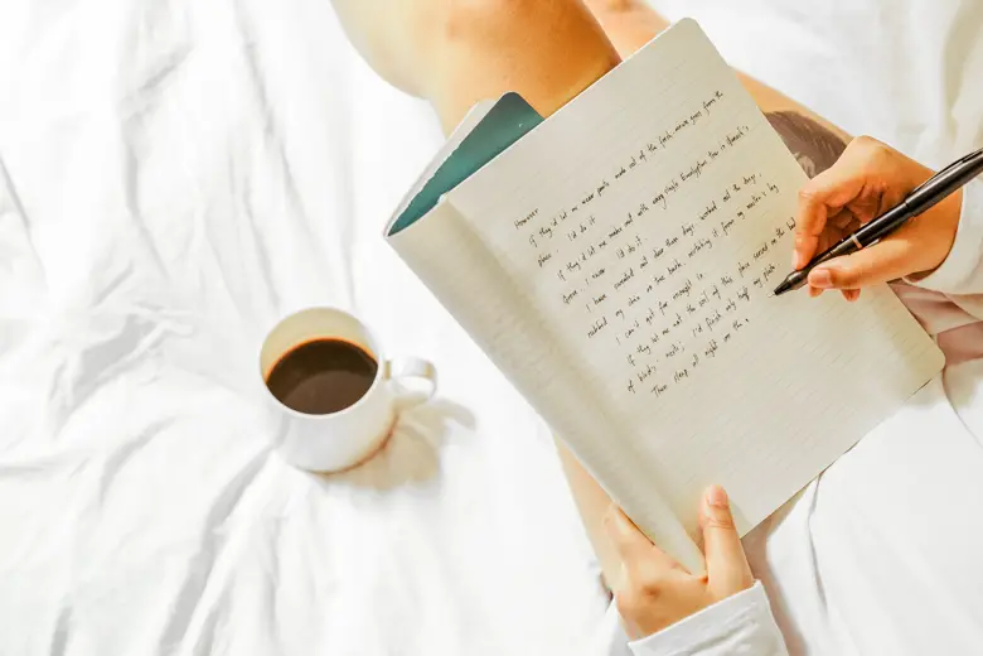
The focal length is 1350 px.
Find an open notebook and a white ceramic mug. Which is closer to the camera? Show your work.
Open notebook: at (659, 289), depth ≈ 70.6 cm
White ceramic mug: at (350, 420), depth ≈ 82.8 cm
Compare the depths: 70.6 < 82.8
Answer: open notebook
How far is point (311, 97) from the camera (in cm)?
101.8
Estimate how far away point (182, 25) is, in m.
1.044
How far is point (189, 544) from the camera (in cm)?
84.9
